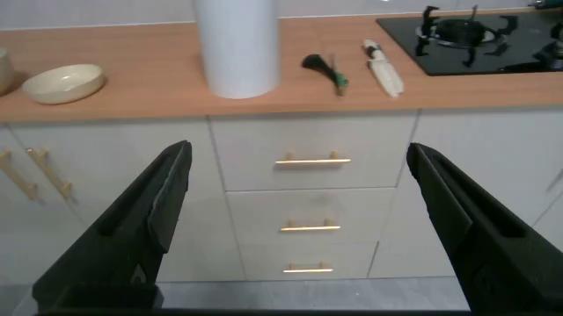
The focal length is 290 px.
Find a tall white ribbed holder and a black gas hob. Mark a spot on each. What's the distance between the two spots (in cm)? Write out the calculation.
Tall white ribbed holder: pixel (236, 44), depth ~ 43.9 cm
Black gas hob: pixel (475, 35), depth ~ 65.5 cm
Offset in the image plane ~ 52.5 cm
Depth offset = 65.5 - 43.9 = 21.6 cm
Total distance = sqrt(offset in the image plane**2 + depth offset**2) = sqrt(52.5**2 + 21.6**2) = 56.8 cm
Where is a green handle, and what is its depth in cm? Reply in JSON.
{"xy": [340, 80], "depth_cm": 51.3}
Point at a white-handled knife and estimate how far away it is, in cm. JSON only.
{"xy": [382, 67], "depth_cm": 55.6}
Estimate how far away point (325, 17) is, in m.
0.865
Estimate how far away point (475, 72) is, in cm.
54.8
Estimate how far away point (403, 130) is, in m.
0.534
